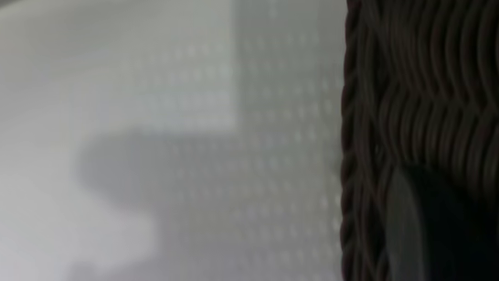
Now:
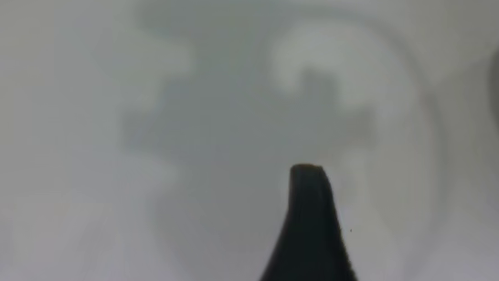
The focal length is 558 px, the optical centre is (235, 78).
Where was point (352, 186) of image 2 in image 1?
out of view
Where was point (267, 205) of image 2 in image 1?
out of view
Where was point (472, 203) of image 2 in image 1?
out of view
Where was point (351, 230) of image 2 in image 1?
out of view
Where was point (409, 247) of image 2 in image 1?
out of view
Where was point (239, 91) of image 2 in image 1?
out of view
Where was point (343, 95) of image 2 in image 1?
out of view
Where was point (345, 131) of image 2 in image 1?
out of view
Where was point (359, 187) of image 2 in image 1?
out of view
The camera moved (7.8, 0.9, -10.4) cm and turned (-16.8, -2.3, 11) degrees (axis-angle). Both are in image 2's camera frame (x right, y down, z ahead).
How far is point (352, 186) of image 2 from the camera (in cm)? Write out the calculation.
Same point in image 1: out of view, so can't triangulate
Depth by eye: about 36.9 cm
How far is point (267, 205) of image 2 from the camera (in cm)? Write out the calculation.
Same point in image 1: out of view, so can't triangulate
Depth by eye: about 37.1 cm
